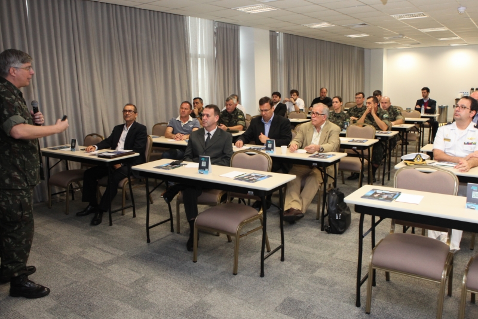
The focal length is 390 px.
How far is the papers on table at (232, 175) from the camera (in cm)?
330.3
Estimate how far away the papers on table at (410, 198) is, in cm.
247.9
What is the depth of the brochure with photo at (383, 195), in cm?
254.5
